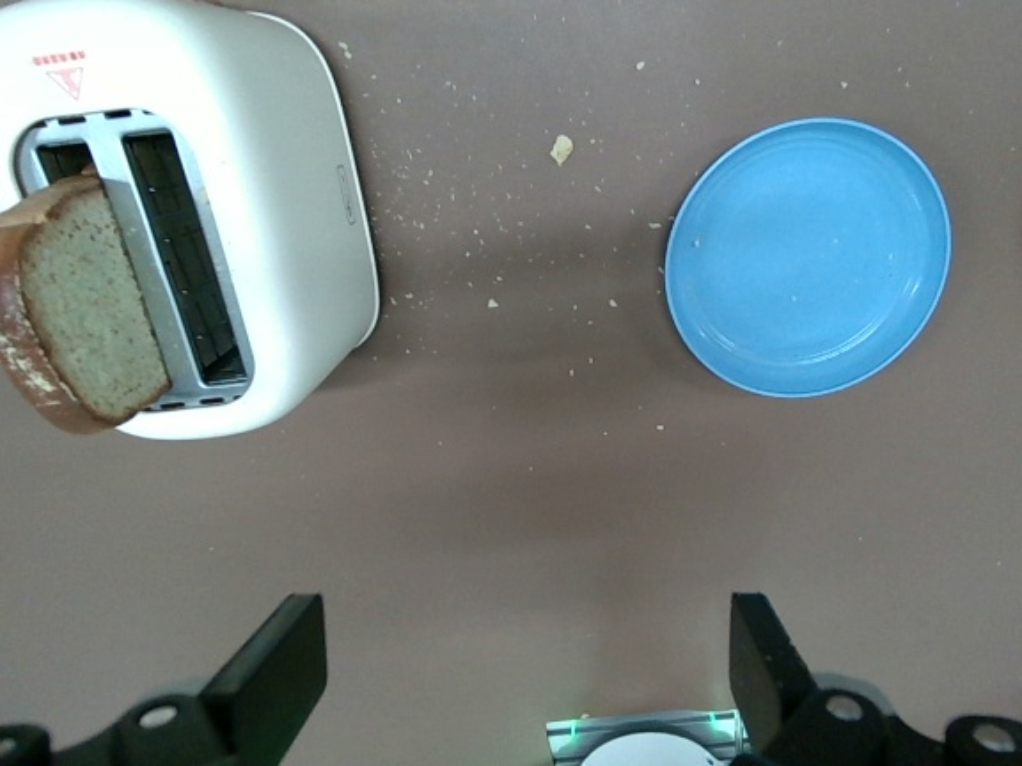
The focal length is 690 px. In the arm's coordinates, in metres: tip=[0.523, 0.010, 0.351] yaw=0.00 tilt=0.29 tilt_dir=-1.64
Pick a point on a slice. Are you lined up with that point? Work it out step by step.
Slice: at (80, 353)
Spot straight below the gripper: (569, 250)
Error right in the picture ≈ -0.209 m
Error up in the picture ≈ 0.009 m, after correcting for the viewing angle (in raw pixels, the point is below the landing spot)
Picture right, in the arm's axes = (cos(yaw), sin(yaw)) = (cos(0.00), sin(0.00)) = (1.000, 0.000)
Picture up, in the arm's axes = (-sin(yaw), cos(yaw)) = (0.000, 1.000)
Move = error right · picture right + error up · picture up = -0.209 · (1.000, 0.000) + 0.009 · (0.000, 1.000) = (-0.209, 0.009) m
Target = tip + move = (0.523, 0.010) + (-0.209, 0.009) = (0.314, 0.019) m
Distance to move = √((-0.209)² + 0.009²) = 0.209 m
Lined up (within 0.02 m)? 0.209 ≥ 0.02, so no
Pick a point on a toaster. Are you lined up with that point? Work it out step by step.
Toaster: at (203, 109)
Spot straight below the gripper: (569, 250)
Error right in the picture ≈ -0.163 m
Error up in the picture ≈ 0.107 m
Picture right, in the arm's axes = (cos(yaw), sin(yaw)) = (cos(0.00), sin(0.00)) = (1.000, 0.000)
Picture up, in the arm's axes = (-sin(yaw), cos(yaw)) = (0.000, 1.000)
Move = error right · picture right + error up · picture up = -0.163 · (1.000, 0.000) + 0.107 · (0.000, 1.000) = (-0.163, 0.107) m
Target = tip + move = (0.523, 0.010) + (-0.163, 0.107) = (0.360, 0.117) m
Distance to move = √((-0.163)² + 0.107²) = 0.195 m
Lined up (within 0.02 m)? 0.195 ≥ 0.02, so no
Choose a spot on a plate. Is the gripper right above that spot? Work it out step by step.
Plate: at (809, 243)
Spot straight below the gripper: (569, 250)
Error right in the picture ≈ 0.172 m
Error up in the picture ≈ 0.004 m
Picture right, in the arm's axes = (cos(yaw), sin(yaw)) = (cos(0.00), sin(0.00)) = (1.000, 0.000)
Picture up, in the arm's axes = (-sin(yaw), cos(yaw)) = (0.000, 1.000)
Move = error right · picture right + error up · picture up = 0.172 · (1.000, 0.000) + 0.004 · (0.000, 1.000) = (0.172, 0.004) m
Target = tip + move = (0.523, 0.010) + (0.172, 0.004) = (0.695, 0.014) m
Distance to move = √(0.172² + 0.004²) = 0.172 m
Lined up (within 0.02 m)? 0.172 ≥ 0.02, so no
